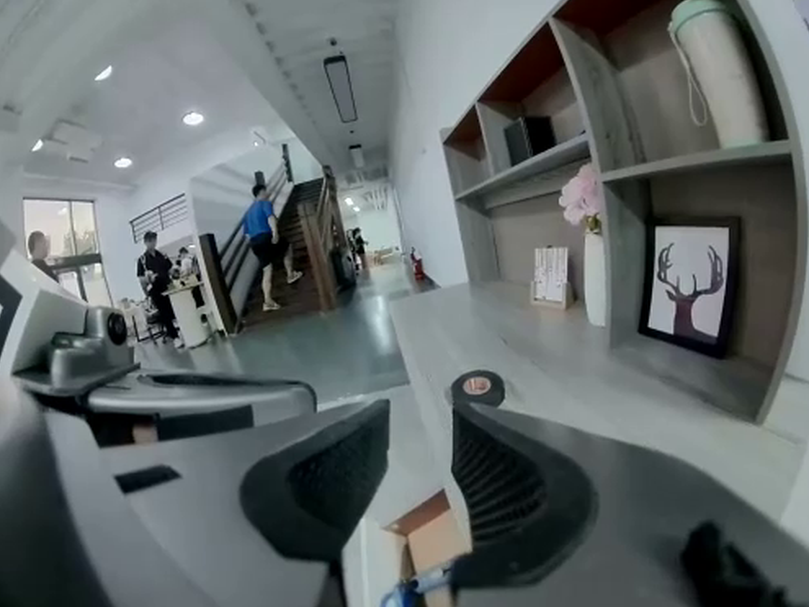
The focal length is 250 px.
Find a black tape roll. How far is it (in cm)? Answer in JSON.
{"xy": [478, 386], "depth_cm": 32.0}
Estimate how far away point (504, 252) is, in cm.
86.9
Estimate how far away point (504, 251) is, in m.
0.867
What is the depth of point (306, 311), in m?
2.821
